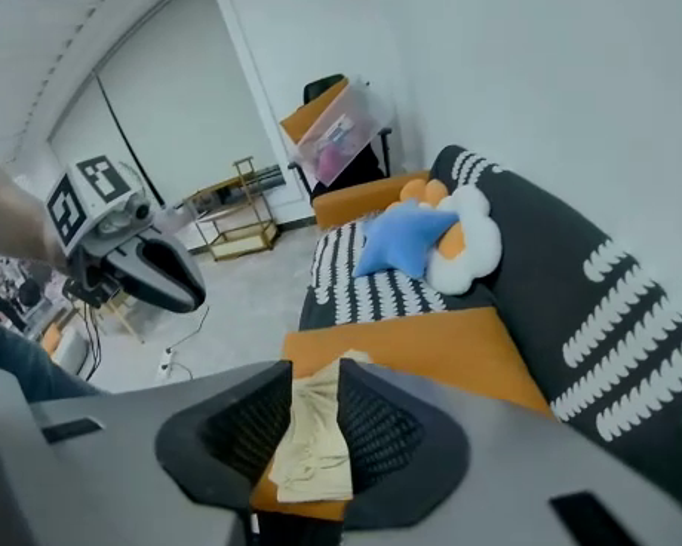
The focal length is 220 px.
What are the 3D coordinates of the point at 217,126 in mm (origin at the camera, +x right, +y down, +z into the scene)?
(-1155, -1375, 1673)

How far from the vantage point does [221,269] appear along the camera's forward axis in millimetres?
1979

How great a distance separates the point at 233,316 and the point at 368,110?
5.042 feet

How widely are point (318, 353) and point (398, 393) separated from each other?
42.4 cm

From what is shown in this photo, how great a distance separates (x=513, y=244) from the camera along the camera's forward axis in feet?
1.530

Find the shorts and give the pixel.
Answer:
(318, 429)

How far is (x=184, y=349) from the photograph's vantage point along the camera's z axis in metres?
1.263

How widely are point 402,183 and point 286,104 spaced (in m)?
1.229

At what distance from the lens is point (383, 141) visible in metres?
1.283

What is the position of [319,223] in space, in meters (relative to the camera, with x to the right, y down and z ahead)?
(-0.110, -0.258, 1.143)

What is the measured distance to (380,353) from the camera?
1.459ft

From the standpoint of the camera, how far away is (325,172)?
1.307 meters

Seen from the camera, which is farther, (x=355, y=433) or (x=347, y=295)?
(x=347, y=295)

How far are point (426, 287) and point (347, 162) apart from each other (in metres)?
0.952

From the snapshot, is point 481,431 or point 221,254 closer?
point 481,431

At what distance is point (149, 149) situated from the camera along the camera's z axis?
6.014ft

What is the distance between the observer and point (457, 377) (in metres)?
0.370

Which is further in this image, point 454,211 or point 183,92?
point 183,92
